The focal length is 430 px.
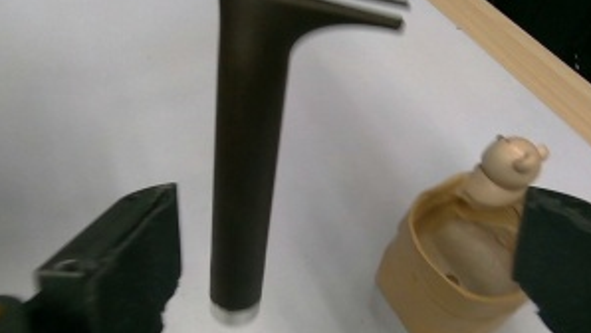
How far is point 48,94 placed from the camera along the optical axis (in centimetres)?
34.3

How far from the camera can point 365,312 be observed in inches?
9.77

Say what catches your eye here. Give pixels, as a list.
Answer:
- comb handle (246, 135)

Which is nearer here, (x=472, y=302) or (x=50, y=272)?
(x=50, y=272)

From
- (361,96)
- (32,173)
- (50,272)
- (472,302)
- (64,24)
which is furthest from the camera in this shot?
(64,24)

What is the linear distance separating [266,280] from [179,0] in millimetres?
304

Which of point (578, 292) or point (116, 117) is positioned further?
point (116, 117)

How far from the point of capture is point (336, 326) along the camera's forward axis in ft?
0.797

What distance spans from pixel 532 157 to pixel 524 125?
17.7 centimetres

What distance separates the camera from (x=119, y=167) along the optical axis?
303 millimetres

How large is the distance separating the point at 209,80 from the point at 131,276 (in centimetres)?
30.5

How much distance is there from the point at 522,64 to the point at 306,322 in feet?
1.140

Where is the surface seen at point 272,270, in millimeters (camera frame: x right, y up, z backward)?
(-14, -63, -262)

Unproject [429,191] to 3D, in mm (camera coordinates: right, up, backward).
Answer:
(66, -12, -210)

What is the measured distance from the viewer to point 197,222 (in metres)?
0.279

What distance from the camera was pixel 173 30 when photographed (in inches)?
15.74

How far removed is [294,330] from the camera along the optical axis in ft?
0.789

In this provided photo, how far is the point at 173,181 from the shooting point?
0.298 m
